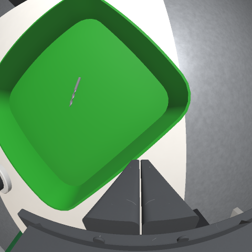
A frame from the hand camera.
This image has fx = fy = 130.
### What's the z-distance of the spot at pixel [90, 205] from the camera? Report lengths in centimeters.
24.6

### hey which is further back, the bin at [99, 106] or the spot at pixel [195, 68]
spot at pixel [195, 68]

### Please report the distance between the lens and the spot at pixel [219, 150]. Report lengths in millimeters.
1155

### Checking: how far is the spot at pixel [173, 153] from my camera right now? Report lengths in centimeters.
23.8

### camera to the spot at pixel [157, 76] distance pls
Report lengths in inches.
8.3

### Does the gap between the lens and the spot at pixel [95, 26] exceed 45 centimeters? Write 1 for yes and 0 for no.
0

